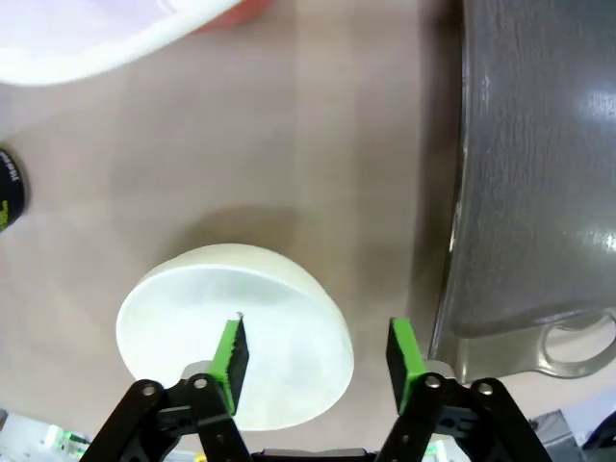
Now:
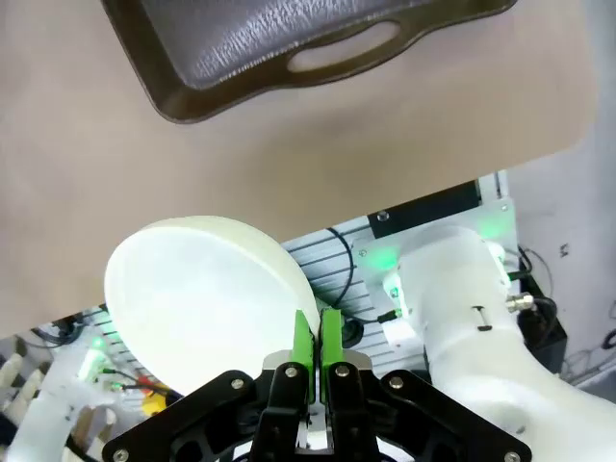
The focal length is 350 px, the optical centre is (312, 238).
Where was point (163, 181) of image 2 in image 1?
[344, 395]
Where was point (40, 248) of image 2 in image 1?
[79, 382]
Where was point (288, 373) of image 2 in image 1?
on the gripper
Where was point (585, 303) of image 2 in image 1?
hidden
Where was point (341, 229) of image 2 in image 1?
hidden
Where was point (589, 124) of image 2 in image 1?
out of view
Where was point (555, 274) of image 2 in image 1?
hidden
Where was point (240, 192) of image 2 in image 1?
hidden
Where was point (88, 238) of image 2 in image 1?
hidden
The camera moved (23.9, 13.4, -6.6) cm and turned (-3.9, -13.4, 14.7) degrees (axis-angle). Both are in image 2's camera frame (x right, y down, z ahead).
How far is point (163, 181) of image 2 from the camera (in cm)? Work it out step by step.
Match in image 1: (344, 395)
Lens distortion: too large to triangulate
Estimated depth ≈ 29.5 cm
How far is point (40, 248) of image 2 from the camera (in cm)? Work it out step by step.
Match in image 1: (79, 382)
Lens distortion: too large to triangulate
Estimated depth ≈ 34.9 cm
